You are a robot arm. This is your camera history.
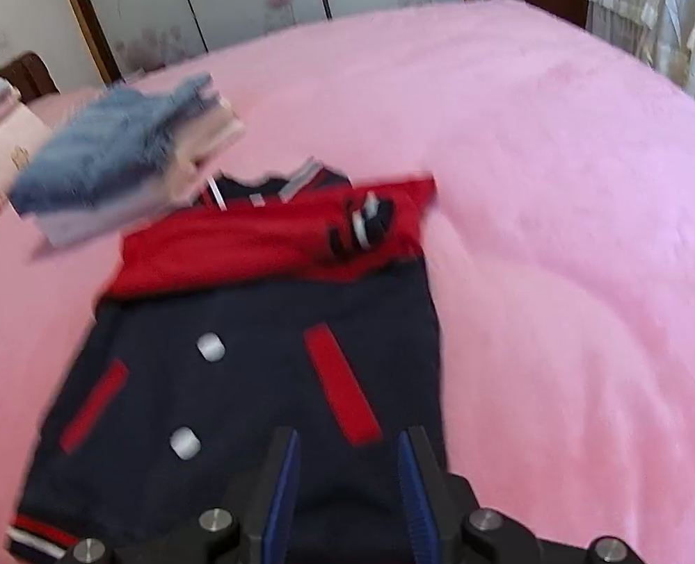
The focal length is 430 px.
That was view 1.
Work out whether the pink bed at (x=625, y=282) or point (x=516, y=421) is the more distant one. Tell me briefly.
The pink bed at (x=625, y=282) sits farther back.
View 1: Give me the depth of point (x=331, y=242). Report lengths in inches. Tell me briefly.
The camera is 12.7 inches from point (x=331, y=242).
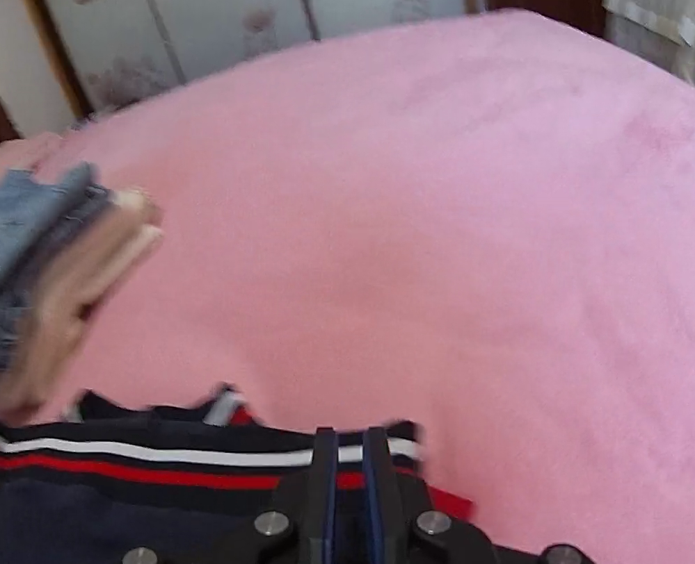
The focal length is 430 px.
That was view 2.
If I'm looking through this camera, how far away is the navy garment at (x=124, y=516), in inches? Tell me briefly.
That's 6.1 inches.
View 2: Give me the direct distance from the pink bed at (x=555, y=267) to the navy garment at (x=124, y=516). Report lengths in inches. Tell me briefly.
Estimated: 10.8 inches.
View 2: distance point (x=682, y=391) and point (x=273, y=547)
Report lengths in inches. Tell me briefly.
7.9 inches or so.
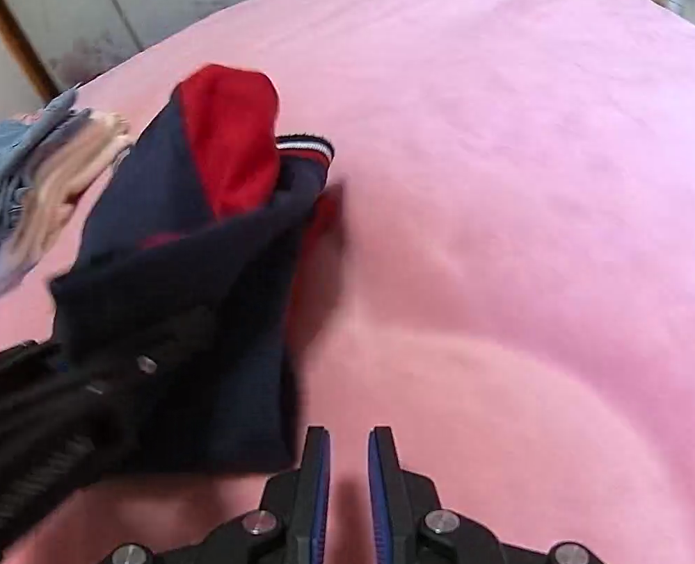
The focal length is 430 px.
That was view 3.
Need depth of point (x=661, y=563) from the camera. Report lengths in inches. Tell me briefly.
Close to 3.2 inches.
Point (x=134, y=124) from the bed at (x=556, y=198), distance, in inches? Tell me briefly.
About 22.6 inches.
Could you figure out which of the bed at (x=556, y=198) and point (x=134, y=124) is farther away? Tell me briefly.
The more distant is point (x=134, y=124).
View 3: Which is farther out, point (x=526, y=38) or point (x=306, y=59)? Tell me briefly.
I'd go with point (x=306, y=59).
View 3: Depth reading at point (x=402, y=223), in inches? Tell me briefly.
Depth: 8.3 inches.
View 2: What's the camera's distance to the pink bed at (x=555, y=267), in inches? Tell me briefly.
It's roughly 9.4 inches from the lens.
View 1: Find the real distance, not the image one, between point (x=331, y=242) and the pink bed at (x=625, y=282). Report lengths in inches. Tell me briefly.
Around 8.7 inches, point to point.
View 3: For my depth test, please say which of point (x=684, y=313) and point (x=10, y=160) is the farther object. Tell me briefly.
My answer is point (x=10, y=160).
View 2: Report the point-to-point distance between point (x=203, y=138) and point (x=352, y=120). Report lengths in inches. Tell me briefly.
About 11.0 inches, straight-line.
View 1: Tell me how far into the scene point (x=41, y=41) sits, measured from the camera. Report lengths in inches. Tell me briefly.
It's 60.3 inches away.
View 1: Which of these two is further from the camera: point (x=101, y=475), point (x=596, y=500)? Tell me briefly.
I'd go with point (x=101, y=475).
